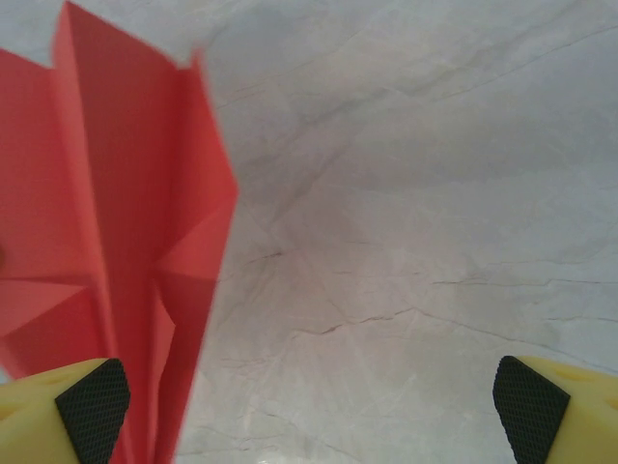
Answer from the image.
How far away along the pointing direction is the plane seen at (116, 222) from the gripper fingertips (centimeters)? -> 7.1
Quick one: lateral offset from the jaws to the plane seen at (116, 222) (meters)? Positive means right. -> -0.078
